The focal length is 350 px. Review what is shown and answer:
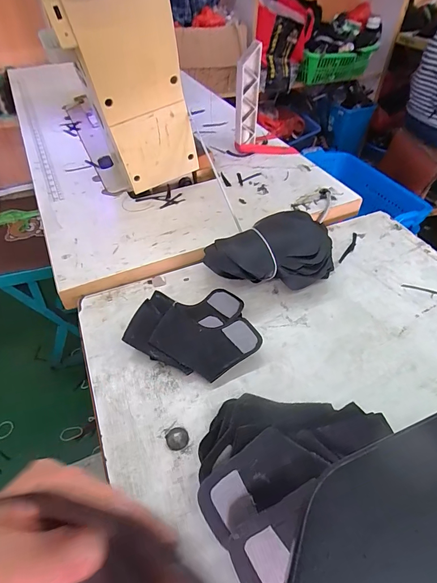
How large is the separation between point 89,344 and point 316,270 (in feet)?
1.06

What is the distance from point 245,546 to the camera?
0.27 metres

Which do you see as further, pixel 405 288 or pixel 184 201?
pixel 184 201

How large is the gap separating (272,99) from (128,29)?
1.56 metres

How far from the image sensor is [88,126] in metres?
0.88

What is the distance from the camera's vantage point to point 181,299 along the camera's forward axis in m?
0.50

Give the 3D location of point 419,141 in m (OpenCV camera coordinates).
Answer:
(0.911, -0.680, 1.575)

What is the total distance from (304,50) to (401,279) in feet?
5.51

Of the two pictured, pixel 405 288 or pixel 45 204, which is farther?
pixel 45 204

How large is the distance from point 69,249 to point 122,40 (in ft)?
1.16

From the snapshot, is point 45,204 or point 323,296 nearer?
point 323,296

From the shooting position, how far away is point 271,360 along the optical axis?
43.4 cm

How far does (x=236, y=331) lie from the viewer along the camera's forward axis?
1.454 feet

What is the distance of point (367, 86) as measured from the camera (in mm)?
2107

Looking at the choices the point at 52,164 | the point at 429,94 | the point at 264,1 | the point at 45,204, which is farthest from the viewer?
the point at 264,1

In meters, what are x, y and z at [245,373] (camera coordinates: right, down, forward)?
(0.033, 0.100, 0.421)

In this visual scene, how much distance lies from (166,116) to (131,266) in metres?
0.27

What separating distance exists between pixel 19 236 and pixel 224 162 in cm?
64.3

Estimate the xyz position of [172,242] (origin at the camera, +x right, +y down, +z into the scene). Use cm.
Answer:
(-7.5, -8.0, 56.6)

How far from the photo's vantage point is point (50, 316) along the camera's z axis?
3.523 feet

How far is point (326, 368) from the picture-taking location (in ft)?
1.40

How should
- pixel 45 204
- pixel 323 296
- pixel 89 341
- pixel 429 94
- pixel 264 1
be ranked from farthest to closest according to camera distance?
pixel 264 1 > pixel 429 94 > pixel 45 204 > pixel 323 296 > pixel 89 341

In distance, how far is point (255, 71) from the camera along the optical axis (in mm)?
701
